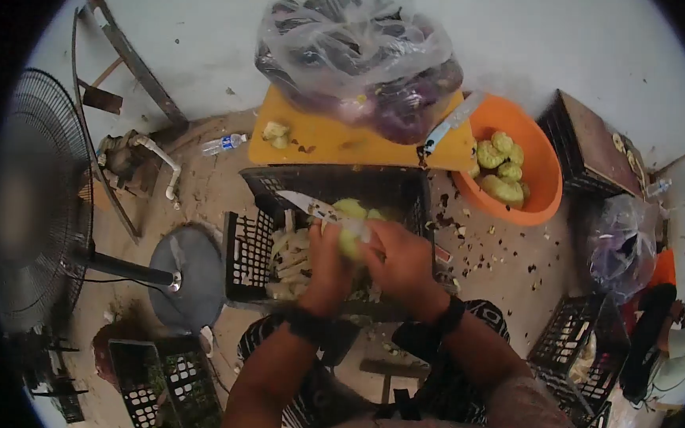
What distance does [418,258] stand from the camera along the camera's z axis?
0.27 metres

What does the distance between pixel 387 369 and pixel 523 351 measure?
0.56 m

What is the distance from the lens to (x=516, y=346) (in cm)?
62.8

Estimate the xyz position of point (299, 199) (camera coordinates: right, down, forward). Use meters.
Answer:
(-0.047, -0.016, 0.264)

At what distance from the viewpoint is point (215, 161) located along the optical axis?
91.7 cm

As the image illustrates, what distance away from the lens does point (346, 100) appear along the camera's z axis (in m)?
0.43

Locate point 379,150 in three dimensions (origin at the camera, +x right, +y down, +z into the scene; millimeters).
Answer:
(84, -149, 550)

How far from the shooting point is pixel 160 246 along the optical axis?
75.6 centimetres

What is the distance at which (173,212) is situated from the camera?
869 millimetres

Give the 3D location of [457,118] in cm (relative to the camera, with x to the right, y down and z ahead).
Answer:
(31.1, -27.0, 58.0)

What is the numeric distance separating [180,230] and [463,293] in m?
1.08

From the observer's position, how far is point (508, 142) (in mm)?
734

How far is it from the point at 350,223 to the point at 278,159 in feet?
1.20

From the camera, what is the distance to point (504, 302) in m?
0.68

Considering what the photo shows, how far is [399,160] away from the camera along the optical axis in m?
0.55
